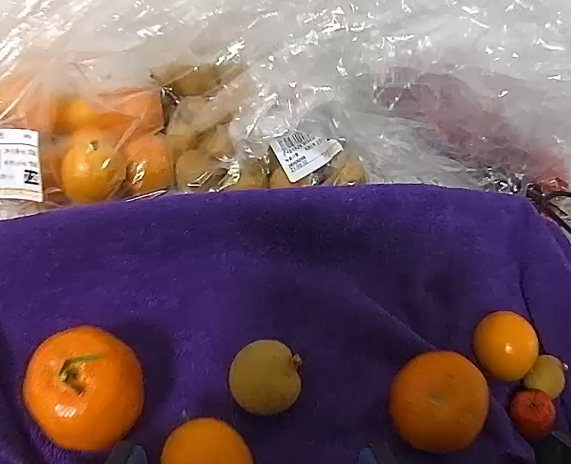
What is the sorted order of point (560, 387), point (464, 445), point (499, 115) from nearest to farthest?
point (464, 445), point (560, 387), point (499, 115)

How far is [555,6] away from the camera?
0.176 meters

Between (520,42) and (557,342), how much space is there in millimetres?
163

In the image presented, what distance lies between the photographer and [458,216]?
231 mm

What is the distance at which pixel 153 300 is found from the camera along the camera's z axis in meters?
0.185

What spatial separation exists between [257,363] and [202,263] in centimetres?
5.7

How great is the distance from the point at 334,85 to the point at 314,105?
0.049 feet

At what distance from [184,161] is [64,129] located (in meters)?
0.064

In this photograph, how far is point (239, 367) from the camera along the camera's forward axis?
0.158 meters

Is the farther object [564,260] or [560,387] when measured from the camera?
[564,260]

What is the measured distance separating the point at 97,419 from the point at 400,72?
0.203m

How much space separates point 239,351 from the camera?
0.540 feet

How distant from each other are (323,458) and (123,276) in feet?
0.367

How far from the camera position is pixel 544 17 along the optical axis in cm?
18.0

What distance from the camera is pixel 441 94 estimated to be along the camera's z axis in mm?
222

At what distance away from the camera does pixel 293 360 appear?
160mm

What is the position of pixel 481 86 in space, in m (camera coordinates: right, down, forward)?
(0.102, -0.081, 0.214)

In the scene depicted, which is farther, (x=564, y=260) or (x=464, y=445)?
(x=564, y=260)

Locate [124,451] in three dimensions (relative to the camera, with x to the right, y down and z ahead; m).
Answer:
(-0.039, 0.051, 0.093)

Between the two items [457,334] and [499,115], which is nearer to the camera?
[457,334]

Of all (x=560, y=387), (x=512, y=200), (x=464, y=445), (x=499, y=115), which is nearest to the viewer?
(x=464, y=445)

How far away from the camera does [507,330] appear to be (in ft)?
0.625

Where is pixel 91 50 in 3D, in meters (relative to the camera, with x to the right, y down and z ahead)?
(-0.097, -0.101, 0.208)
